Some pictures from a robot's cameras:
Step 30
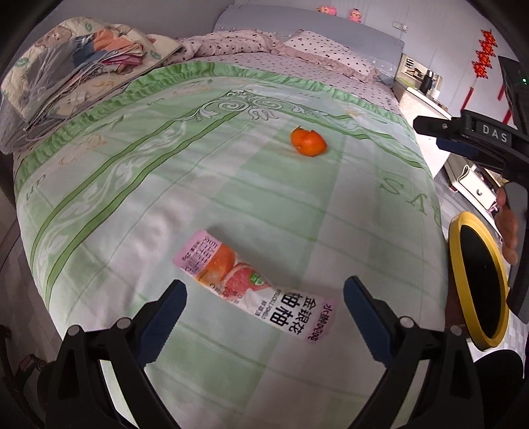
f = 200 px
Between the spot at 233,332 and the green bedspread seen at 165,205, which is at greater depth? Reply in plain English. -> I think the green bedspread seen at 165,205.
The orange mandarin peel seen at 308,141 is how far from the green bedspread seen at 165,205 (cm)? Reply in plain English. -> Roughly 21.9 cm in a straight line.
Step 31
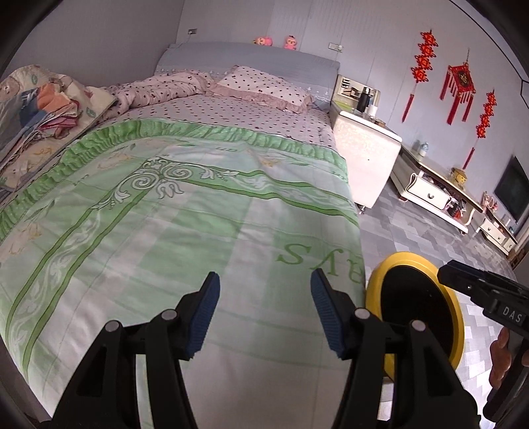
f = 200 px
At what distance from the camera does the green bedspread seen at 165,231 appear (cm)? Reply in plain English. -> Roughly 31.3 cm from the viewpoint.
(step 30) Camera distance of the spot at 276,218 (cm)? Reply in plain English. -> Estimated at 21.7 cm.
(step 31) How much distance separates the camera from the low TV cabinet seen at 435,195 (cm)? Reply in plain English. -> Roughly 151.1 cm.
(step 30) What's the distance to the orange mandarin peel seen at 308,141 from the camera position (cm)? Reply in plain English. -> The orange mandarin peel seen at 308,141 sits about 28.5 cm away.
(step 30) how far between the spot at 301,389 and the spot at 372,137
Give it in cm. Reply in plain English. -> I'd say 47.0 cm.
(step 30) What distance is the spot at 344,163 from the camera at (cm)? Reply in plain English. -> The depth is 30.1 cm.
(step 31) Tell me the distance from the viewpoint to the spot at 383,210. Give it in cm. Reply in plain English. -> Somewhere near 144.3 cm.
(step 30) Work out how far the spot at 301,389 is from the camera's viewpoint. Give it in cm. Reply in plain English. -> The camera is 11.8 cm from the spot at 301,389.
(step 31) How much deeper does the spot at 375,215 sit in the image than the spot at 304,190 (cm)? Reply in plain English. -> About 89.7 cm further away.
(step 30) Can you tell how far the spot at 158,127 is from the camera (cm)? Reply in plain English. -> That's 31.1 cm.
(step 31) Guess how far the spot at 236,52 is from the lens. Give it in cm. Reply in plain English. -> It's 148.3 cm away.
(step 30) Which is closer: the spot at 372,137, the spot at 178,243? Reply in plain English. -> That would be the spot at 178,243.
